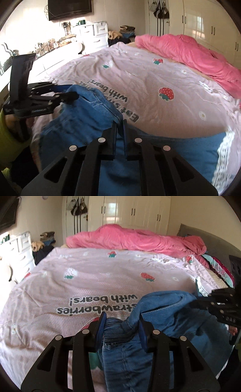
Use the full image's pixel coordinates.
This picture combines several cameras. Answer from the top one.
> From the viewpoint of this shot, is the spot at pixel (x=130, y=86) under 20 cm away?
no
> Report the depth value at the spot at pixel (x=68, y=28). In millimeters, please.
The distance between the lens and the spot at pixel (x=68, y=28) is 950 mm.
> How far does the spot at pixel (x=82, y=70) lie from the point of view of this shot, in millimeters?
The spot at pixel (x=82, y=70) sits 419 mm from the camera.
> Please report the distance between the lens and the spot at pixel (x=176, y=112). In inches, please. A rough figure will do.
From the viewpoint of this photo, the spot at pixel (x=176, y=112) is 9 in away.
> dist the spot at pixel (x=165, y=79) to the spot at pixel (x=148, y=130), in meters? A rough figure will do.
The segment joining the spot at pixel (x=165, y=79) and the spot at pixel (x=148, y=130) has a length of 0.23 m.
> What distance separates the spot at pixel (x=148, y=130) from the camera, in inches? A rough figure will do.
The distance from the camera to the spot at pixel (x=148, y=130) is 8 in.
